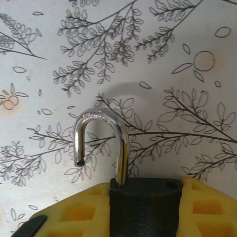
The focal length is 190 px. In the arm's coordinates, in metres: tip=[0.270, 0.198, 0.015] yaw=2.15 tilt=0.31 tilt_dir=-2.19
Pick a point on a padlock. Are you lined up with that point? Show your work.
Padlock: at (146, 207)
Going straight down, the gripper lands at: (142, 191)
Gap right in the picture ≈ 0.004 m
Gap up in the picture ≈ 0.002 m
Picture right, in the arm's axes = (cos(yaw), sin(yaw)) = (cos(2.15), sin(2.15)) = (-0.547, 0.837)
Picture up, in the arm's axes = (-sin(yaw), cos(yaw)) = (-0.837, -0.547)
Move = gap right × picture right + gap up × picture up = 0.004 × (-0.547, 0.837) + 0.002 × (-0.837, -0.547) = (-0.004, 0.002) m
Target = tip + move = (0.270, 0.198) + (-0.004, 0.002) = (0.266, 0.200) m
Length of the move = √((-0.004)² + 0.002²) = 0.004 m
Lined up (within 0.02 m)? 0.004 < 0.02, so yes
